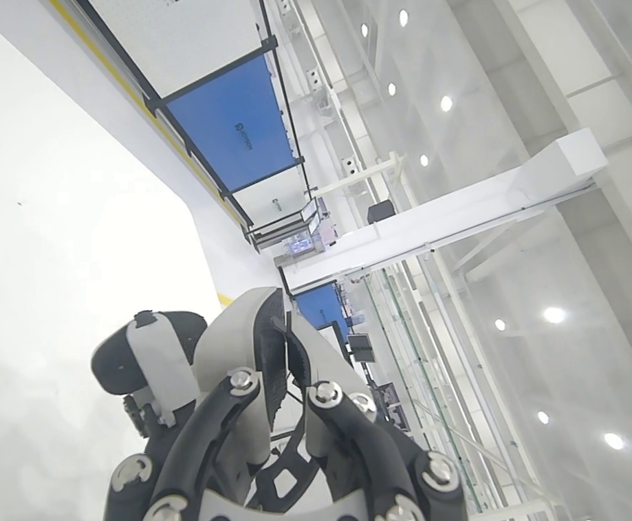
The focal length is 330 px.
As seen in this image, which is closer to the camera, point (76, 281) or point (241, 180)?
point (76, 281)

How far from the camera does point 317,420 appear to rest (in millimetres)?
81

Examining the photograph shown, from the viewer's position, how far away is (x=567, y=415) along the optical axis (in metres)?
3.696

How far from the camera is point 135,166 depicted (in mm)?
526

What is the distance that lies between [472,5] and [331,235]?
2836 mm

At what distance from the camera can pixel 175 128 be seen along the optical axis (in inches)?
94.41

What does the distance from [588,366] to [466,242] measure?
2.037 meters

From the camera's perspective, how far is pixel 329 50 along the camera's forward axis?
5.630 metres

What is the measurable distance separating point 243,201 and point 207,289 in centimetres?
286.9

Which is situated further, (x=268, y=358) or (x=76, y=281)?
(x=76, y=281)

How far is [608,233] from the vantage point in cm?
315.6

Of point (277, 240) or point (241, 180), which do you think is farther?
point (277, 240)

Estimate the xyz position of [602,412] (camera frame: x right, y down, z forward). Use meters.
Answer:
(3.006, 1.602, 3.296)

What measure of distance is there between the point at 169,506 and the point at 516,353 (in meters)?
5.227

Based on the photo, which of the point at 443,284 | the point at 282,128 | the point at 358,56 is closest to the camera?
the point at 282,128

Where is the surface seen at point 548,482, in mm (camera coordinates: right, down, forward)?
(3141, 2989, 4019)

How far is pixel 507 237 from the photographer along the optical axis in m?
4.255

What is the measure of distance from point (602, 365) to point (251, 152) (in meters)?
4.036

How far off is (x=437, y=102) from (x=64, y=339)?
5.276m

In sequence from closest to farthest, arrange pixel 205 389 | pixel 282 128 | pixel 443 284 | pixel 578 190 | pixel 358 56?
pixel 205 389
pixel 282 128
pixel 578 190
pixel 443 284
pixel 358 56

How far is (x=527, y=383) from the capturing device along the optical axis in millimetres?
4206

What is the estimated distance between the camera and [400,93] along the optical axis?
531.6cm

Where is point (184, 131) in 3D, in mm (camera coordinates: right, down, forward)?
(-1010, -970, 2454)
